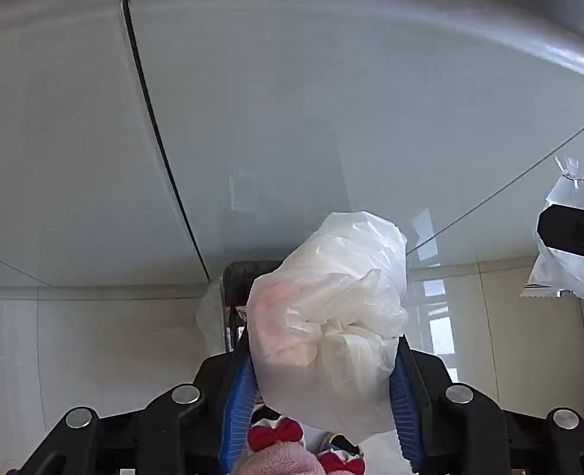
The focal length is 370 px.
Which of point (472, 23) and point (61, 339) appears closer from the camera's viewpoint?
point (472, 23)

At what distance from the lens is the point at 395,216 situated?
0.458 meters

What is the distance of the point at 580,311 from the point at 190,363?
1.202 m

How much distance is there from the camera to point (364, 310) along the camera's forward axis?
0.097 m

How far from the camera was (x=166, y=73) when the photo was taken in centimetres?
18.4

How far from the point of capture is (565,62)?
0.172 m

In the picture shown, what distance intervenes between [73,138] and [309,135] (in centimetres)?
17.8

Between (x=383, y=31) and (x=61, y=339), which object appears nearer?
(x=383, y=31)

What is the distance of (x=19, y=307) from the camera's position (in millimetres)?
718

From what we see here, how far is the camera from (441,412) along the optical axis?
7.1 cm

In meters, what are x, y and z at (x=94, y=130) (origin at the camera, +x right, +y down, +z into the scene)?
(-0.141, -0.074, 0.224)

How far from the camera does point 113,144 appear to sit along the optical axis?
245 mm

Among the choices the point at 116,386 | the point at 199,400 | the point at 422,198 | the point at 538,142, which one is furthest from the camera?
the point at 116,386

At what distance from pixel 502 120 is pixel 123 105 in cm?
28.0

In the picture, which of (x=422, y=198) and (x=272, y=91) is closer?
(x=272, y=91)

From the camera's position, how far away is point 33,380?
672 millimetres

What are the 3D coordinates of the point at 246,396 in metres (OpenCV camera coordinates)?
(-0.013, 0.042, 0.091)

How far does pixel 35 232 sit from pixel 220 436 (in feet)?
1.491

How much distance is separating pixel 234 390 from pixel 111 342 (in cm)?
78.5

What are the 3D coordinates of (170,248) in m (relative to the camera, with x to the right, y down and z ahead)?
(-0.177, 0.016, 0.510)

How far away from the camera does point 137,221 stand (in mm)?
395

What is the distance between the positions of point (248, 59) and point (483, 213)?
0.430 meters

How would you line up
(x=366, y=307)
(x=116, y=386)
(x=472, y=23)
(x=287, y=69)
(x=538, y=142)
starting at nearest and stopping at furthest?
(x=366, y=307)
(x=472, y=23)
(x=287, y=69)
(x=538, y=142)
(x=116, y=386)
